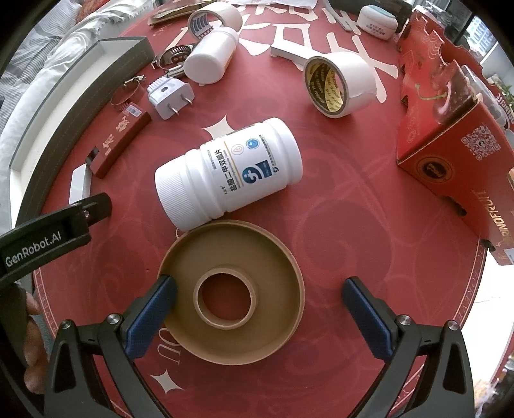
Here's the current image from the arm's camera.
**For the white pill bottle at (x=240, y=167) to end up at the tape roll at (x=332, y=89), does it shift right or left?**
Right.

**Does the white pill bottle span less than 1.5 cm in width? Write 1 for yes and 0 for no.**
0

**Imagine the robot picked up the tape roll and placed it at the white pill bottle. Would it have moved the object closer to the camera or farther from the camera?**
Closer.

**Which direction, right or left, would a robot push the tape roll to get it to the tan spool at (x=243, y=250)?**
Left.

**From what you can see on screen, is the tape roll up or down from the tan spool?**
Up.

**In the image, does the tan spool appear up or down from the white pill bottle?**
Down.

